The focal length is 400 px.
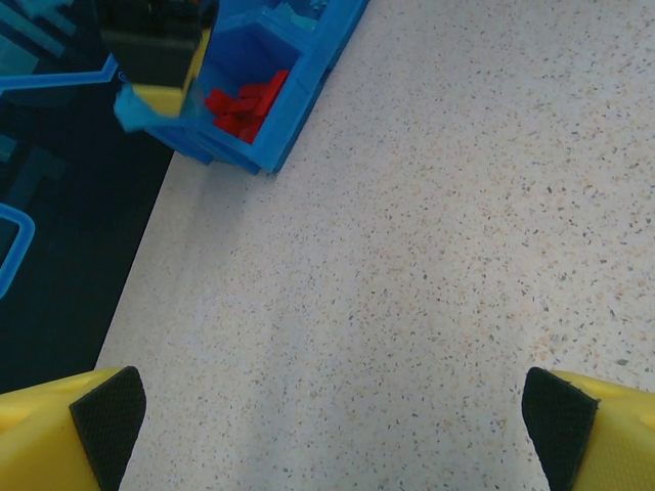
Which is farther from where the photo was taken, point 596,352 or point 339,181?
point 339,181

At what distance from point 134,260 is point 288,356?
15.79 inches

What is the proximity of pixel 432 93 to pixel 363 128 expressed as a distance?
0.08 m

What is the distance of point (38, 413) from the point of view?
6.9 cm

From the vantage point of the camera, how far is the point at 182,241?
0.58 m

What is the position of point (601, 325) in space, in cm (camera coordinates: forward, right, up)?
(23.7, 16.4, -4.9)

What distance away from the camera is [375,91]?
1.477 feet

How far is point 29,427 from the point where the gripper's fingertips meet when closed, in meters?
0.06

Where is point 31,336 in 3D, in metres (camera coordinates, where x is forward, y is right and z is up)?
(0.537, -0.404, -0.124)

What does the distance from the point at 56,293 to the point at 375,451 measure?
511mm

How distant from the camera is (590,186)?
0.27 metres

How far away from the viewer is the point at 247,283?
451mm

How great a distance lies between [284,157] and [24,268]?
0.39 metres

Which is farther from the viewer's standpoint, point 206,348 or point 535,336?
point 206,348

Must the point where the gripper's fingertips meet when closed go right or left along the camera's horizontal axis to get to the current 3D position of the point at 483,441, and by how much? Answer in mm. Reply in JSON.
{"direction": "right", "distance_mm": 98}

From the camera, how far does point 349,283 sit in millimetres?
364

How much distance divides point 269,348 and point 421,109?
0.28 meters

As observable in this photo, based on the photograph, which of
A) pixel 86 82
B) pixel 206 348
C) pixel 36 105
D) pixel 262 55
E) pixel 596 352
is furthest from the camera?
pixel 86 82

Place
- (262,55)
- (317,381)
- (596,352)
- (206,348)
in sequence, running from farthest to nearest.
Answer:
(262,55) → (206,348) → (317,381) → (596,352)

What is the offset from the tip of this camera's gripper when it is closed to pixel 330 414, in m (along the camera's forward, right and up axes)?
(0.230, 0.001, -0.104)

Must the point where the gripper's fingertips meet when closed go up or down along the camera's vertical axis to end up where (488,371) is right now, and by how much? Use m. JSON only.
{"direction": "down", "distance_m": 0.050}

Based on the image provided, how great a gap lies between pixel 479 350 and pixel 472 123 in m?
0.20

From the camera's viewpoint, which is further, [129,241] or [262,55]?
[129,241]

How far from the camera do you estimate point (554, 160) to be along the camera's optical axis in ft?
0.97

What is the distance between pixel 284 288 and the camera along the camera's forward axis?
0.41 meters

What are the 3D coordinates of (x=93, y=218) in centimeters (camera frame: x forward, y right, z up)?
(61.2, -36.2, 4.1)

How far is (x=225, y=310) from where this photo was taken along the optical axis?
0.46 m
